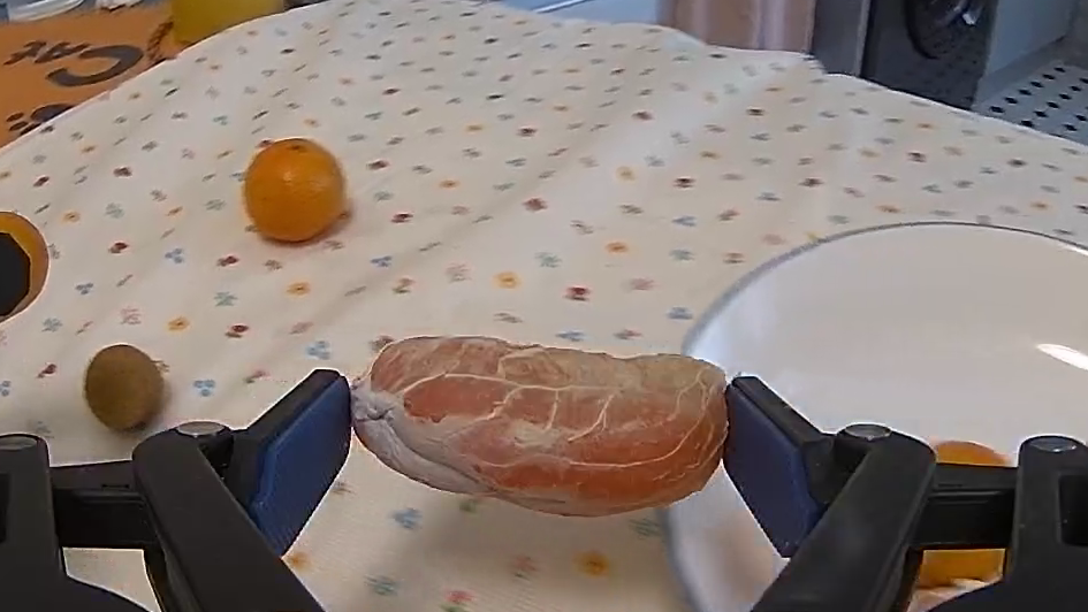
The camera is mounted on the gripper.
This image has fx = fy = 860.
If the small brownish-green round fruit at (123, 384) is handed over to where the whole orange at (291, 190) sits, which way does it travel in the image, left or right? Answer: right
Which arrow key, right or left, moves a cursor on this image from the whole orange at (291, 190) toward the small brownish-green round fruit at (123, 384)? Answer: left
